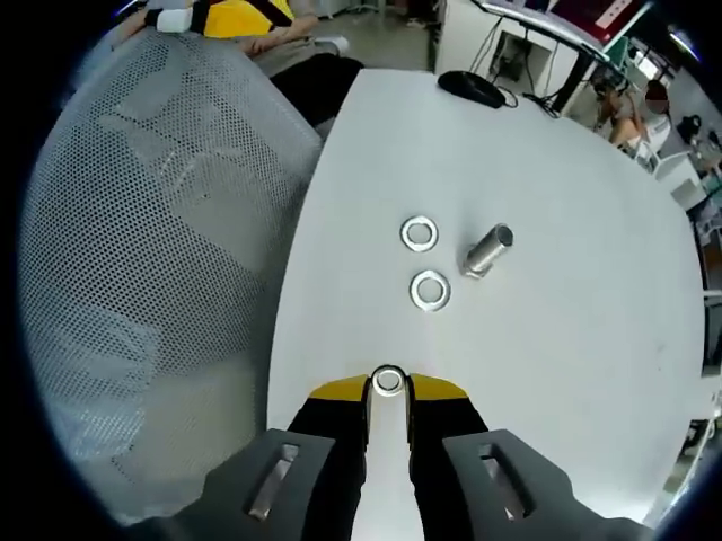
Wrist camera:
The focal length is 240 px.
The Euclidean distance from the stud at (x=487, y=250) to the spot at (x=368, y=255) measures 10.5 cm.
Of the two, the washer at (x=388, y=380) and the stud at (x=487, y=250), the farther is the stud.
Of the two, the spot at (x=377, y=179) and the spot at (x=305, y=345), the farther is the spot at (x=377, y=179).
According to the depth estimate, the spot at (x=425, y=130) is 26.3 cm from the camera.
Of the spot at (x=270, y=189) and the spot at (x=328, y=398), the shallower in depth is the spot at (x=328, y=398).
